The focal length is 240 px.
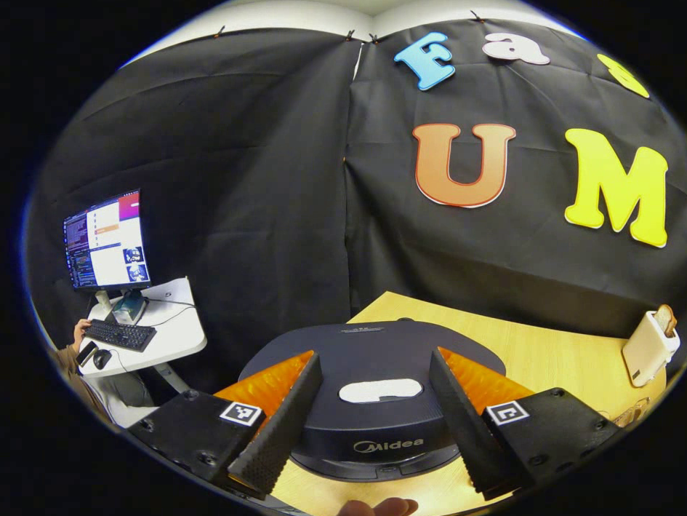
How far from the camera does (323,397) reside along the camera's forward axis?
120mm

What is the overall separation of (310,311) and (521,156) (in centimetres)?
96.8

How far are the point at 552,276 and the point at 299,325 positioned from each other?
94.4 centimetres

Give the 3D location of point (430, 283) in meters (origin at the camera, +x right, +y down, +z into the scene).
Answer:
(0.272, 0.092, 0.680)

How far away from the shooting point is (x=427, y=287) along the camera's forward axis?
69.3cm

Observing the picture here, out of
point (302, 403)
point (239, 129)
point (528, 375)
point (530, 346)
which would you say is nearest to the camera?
point (302, 403)

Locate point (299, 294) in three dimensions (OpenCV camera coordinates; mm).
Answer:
(-183, 165, 915)

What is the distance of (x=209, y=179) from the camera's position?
0.678 m

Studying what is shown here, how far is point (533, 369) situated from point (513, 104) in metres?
0.755

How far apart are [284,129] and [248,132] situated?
13.2 cm

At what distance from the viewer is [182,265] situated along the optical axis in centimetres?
75.8

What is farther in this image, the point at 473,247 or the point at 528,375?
the point at 473,247

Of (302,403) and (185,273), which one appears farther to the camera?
(185,273)

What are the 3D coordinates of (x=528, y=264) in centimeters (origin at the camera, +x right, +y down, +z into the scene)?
(45.8, 1.8, 44.2)

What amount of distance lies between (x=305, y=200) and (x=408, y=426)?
2.677 ft

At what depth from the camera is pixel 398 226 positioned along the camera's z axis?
70.1 centimetres

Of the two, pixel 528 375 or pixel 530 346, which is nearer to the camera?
pixel 528 375

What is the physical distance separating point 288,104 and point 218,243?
0.635 m

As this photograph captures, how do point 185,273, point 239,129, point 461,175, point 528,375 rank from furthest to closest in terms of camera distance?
point 185,273
point 239,129
point 461,175
point 528,375

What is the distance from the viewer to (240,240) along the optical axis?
0.800m

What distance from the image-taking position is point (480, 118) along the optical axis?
44.2 centimetres

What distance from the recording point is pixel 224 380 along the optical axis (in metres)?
0.792

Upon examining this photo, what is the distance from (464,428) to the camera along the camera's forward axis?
0.061 m
